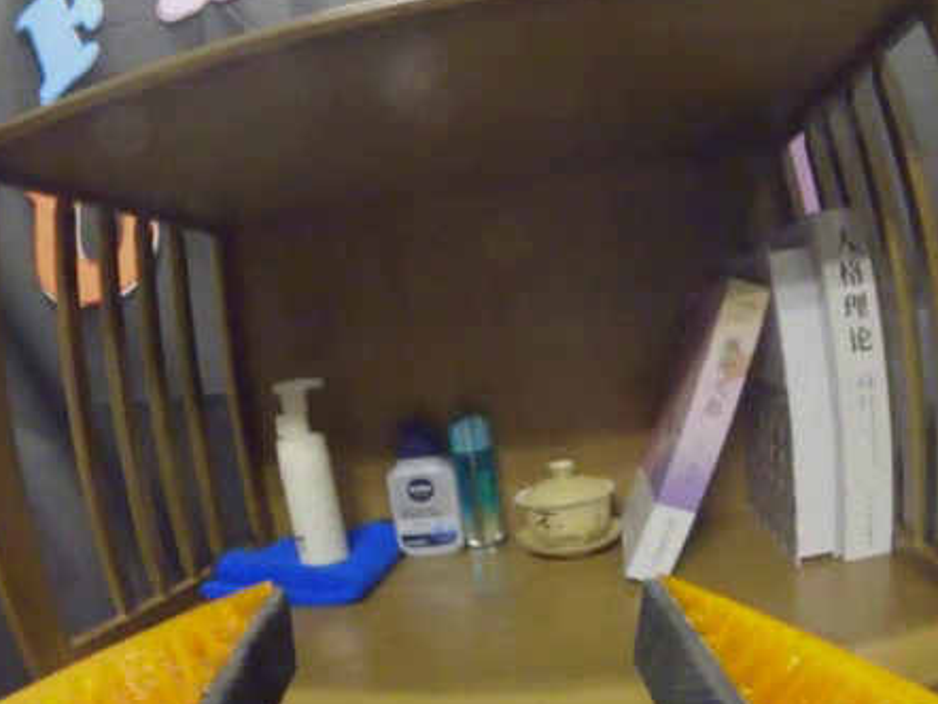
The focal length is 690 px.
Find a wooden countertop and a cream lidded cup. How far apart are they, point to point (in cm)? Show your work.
Wooden countertop: pixel (470, 649), depth: about 37.4 cm
Cream lidded cup: pixel (563, 503), depth: about 50.1 cm
Difference in the image plane: about 10.1 cm
Depth difference = 50.1 - 37.4 = 12.7 cm
Distance = sqrt(difference in the image plane^2 + depth difference^2) = sqrt(10.1^2 + 12.7^2) = 16.2 cm
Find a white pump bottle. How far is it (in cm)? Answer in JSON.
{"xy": [306, 471], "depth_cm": 54.1}
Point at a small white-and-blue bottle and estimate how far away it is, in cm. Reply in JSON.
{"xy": [425, 493], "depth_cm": 55.9}
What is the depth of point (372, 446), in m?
0.620
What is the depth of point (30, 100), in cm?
110.7
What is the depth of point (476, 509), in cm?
56.4
